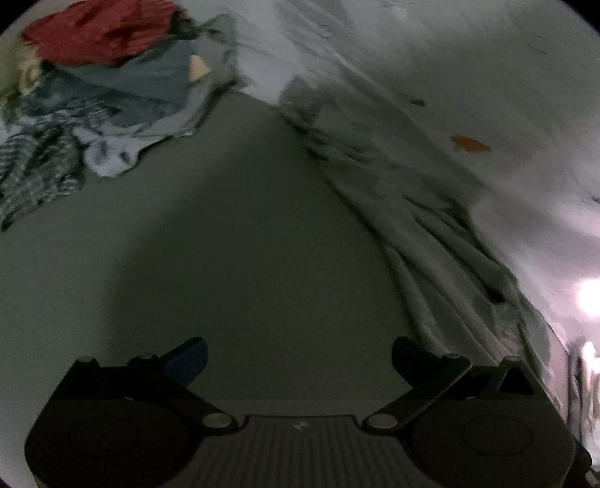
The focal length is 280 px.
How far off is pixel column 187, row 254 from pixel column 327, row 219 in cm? 18.4 centimetres.
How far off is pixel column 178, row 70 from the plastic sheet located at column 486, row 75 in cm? 46.3 centimetres.
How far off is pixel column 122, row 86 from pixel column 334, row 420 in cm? 39.8 centimetres.
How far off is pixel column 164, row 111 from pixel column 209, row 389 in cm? 34.6 centimetres.
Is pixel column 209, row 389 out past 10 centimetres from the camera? Yes.
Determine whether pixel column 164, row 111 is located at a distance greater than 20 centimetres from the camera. Yes.
